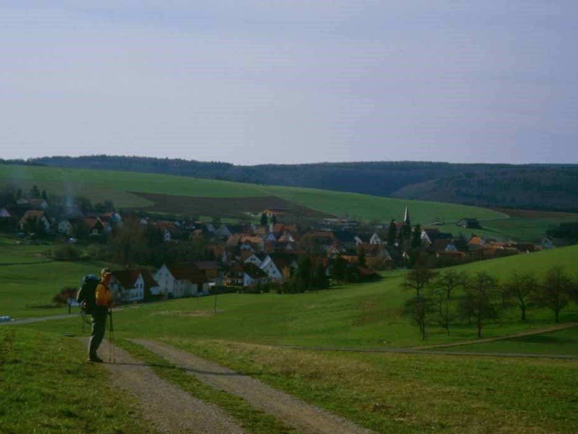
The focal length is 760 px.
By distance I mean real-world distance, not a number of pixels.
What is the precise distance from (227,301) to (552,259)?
28.6m

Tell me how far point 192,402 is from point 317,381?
10.6 feet

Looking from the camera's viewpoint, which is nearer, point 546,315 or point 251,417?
point 251,417

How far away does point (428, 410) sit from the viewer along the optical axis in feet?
37.6

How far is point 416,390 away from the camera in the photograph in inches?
516

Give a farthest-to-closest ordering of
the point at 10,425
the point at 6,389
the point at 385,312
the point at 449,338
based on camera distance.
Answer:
the point at 385,312 → the point at 449,338 → the point at 6,389 → the point at 10,425

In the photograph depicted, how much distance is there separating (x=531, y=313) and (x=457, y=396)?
127 ft

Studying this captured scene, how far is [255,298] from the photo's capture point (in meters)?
72.4

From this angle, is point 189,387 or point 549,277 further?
point 549,277

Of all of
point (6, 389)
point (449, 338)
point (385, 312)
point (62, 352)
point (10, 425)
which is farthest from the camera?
point (385, 312)

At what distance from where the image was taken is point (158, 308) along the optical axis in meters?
64.6

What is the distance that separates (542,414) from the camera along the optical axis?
11.7 meters

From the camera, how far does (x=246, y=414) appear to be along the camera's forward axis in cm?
1062

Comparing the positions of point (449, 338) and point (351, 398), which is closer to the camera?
point (351, 398)

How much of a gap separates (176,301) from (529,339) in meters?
38.5

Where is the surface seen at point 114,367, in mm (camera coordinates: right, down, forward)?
(-3393, 2930, 14642)

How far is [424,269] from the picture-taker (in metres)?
57.0

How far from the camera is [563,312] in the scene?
48760 mm

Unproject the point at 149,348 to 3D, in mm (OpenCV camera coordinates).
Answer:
(-3492, 3288, 18887)

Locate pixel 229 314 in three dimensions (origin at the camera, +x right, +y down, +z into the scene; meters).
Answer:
(-4.67, 7.61, 59.10)

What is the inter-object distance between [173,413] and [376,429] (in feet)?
9.20

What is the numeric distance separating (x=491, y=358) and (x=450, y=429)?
58.2 feet

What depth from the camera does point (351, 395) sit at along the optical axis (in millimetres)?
12531
